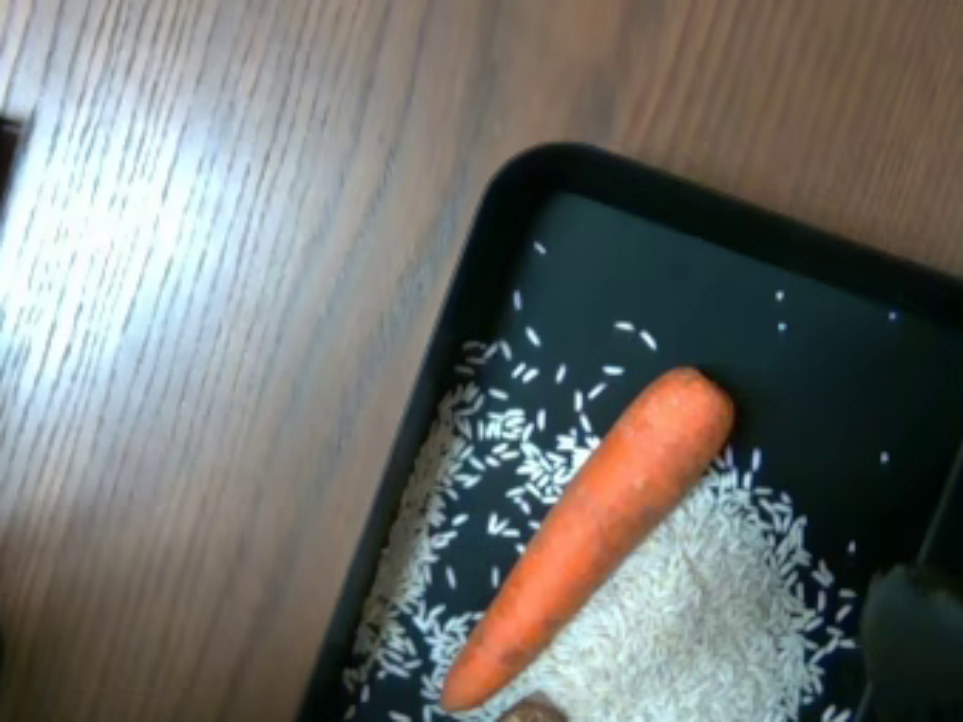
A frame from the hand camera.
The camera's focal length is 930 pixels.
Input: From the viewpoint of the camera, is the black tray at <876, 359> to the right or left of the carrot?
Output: right
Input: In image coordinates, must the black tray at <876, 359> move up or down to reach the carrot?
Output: down
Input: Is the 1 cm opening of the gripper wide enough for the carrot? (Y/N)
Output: N
